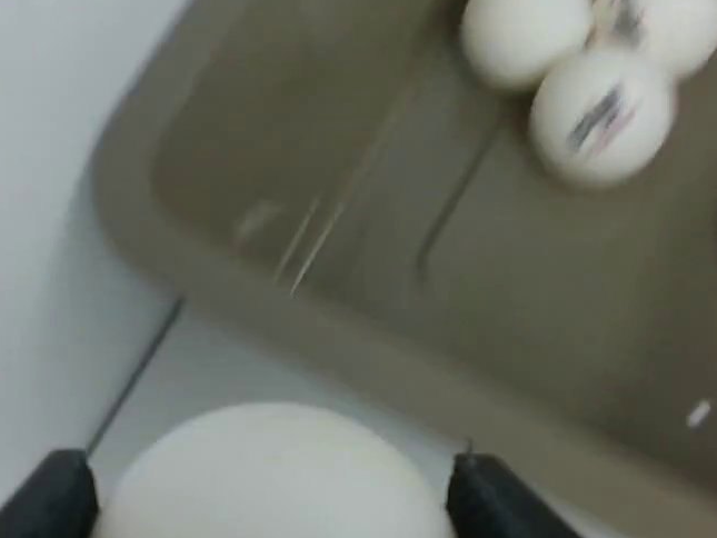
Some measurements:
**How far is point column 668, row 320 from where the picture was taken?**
11.7 inches

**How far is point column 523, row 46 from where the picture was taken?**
12.2 inches

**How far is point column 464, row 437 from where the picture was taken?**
7.5 inches

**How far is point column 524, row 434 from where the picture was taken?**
7.5 inches

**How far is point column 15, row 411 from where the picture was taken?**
9.7 inches

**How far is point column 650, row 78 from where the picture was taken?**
11.6 inches

